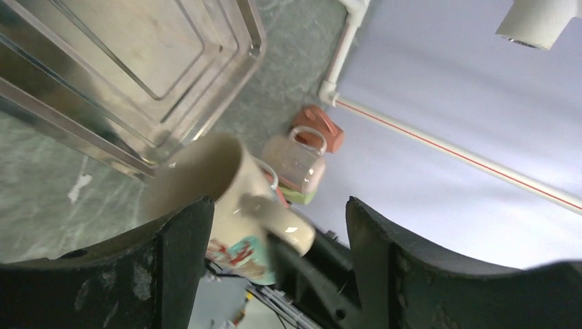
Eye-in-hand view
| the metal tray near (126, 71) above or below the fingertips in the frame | above |
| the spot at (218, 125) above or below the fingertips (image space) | above |
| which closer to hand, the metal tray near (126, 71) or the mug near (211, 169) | mug |
